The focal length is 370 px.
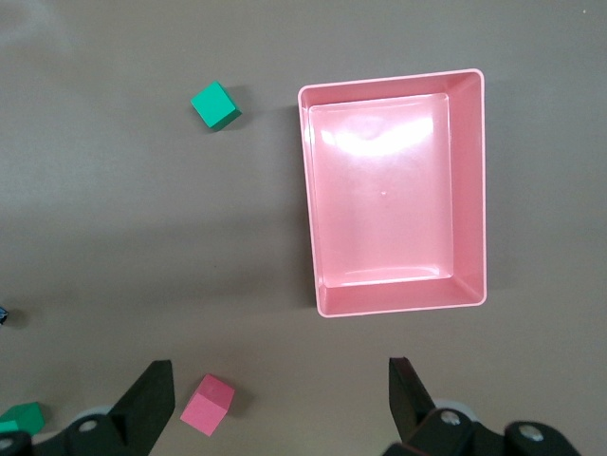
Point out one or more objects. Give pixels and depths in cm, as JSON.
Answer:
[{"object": "bin", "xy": [468, 189], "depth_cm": 53.1}]

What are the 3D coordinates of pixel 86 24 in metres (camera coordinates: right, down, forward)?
(-0.339, -0.318, 0.563)

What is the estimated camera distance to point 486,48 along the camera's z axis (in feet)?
1.804

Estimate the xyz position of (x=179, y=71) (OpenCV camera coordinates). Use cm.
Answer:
(-19.7, -24.7, 57.1)

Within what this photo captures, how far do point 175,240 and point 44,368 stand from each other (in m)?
0.358

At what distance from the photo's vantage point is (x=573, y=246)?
59.9cm

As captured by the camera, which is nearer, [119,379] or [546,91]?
[546,91]

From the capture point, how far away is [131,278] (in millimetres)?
635

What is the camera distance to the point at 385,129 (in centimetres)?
57.4

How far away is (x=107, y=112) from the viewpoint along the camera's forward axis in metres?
0.586

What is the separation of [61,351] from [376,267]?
0.589 metres

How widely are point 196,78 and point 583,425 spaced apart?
2.938 feet

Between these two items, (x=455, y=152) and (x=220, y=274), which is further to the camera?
(x=220, y=274)

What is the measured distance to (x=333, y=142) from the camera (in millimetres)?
580

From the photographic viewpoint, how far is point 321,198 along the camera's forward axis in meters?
0.597

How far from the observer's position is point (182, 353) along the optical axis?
0.658m

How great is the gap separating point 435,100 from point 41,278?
2.393 ft
